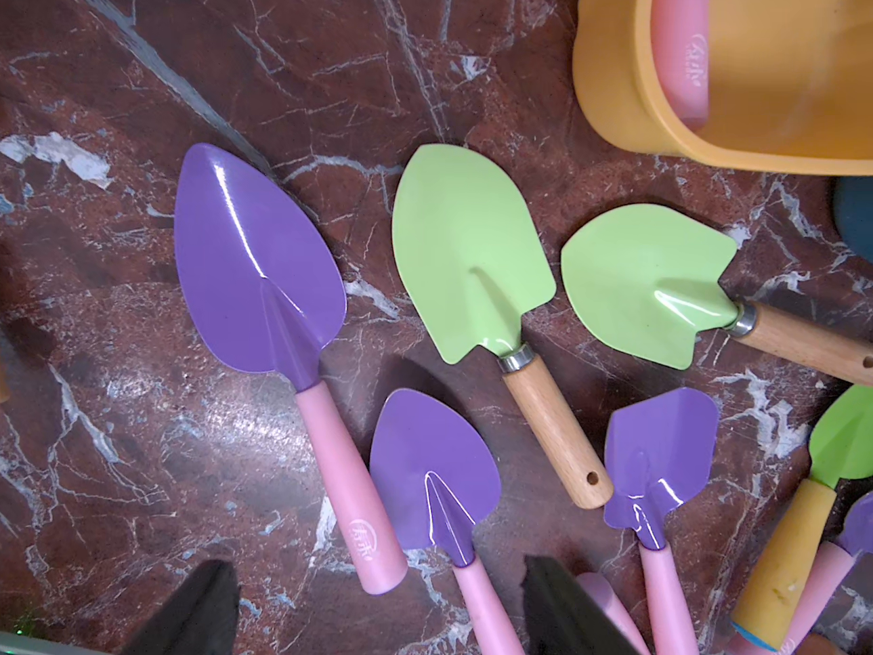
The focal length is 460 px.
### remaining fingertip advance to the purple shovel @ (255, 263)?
Approximately 13.8 cm

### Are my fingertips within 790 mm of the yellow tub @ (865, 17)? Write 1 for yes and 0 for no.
1

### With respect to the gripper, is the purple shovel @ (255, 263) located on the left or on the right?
Left

